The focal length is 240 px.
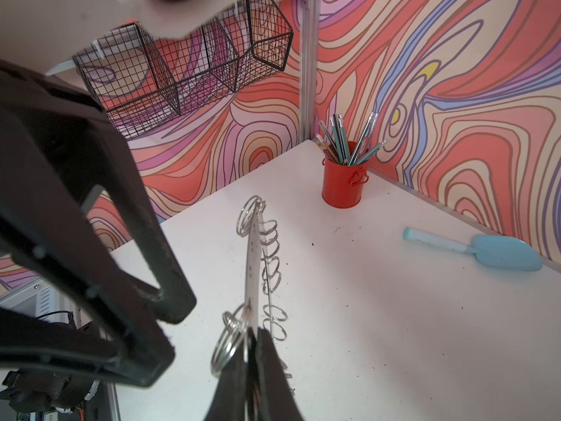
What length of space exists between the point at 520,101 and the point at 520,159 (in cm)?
9.2

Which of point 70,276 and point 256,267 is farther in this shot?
point 256,267

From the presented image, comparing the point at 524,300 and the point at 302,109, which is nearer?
the point at 524,300

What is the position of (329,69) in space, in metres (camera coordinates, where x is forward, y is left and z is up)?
(0.682, -0.129, 0.369)

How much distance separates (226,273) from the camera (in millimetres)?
483

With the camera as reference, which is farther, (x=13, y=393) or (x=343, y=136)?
(x=343, y=136)

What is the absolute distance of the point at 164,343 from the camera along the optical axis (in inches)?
2.75

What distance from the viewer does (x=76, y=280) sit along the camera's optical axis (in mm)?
55

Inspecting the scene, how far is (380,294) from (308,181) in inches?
12.66

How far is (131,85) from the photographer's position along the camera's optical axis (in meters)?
0.436

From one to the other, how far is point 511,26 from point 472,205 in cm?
30.0

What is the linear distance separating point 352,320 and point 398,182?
394 millimetres

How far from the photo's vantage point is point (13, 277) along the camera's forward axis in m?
0.452

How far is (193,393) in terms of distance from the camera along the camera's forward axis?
348mm

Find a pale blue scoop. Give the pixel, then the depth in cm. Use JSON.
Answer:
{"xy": [492, 251], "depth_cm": 48.6}

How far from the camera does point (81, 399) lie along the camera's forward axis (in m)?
0.321

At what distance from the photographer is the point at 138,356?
0.067m

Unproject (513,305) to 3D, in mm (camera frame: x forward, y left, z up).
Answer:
(434, -364, -141)

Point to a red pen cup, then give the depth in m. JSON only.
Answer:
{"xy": [343, 182], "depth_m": 0.544}
